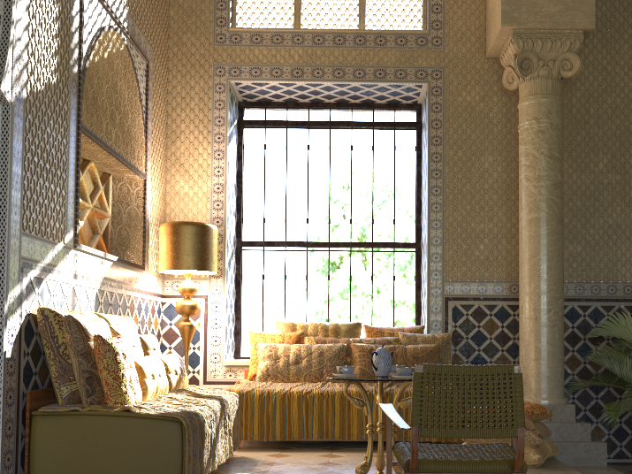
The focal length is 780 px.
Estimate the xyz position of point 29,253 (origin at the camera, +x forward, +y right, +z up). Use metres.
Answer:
(6.51, -2.31, -0.14)

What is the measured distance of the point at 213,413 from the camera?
7263 millimetres

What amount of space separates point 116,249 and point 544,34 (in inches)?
238

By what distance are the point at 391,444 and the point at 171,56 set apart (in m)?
7.88

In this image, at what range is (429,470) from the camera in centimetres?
446

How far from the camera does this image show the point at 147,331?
33.2 ft

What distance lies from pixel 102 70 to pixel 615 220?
7.00 m

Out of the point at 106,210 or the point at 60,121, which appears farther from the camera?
the point at 106,210

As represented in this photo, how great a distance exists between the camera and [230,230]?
449 inches

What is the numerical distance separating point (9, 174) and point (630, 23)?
29.1 feet

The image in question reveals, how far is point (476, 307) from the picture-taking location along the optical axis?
10.8 metres

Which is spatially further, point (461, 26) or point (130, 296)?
point (461, 26)

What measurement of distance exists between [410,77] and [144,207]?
4.14 metres

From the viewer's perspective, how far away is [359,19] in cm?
1163

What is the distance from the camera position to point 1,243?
6021mm

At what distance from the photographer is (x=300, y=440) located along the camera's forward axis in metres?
9.43

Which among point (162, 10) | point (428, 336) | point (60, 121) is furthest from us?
point (162, 10)

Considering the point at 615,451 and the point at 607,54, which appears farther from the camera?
the point at 607,54

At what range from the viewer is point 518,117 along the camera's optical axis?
1109cm

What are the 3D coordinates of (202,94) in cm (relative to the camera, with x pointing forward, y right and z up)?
(1134, -158, 199)

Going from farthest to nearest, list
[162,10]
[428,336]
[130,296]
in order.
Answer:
1. [162,10]
2. [428,336]
3. [130,296]

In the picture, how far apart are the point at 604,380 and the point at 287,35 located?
6425 millimetres

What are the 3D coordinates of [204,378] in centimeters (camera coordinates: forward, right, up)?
(1080, -154, -196)
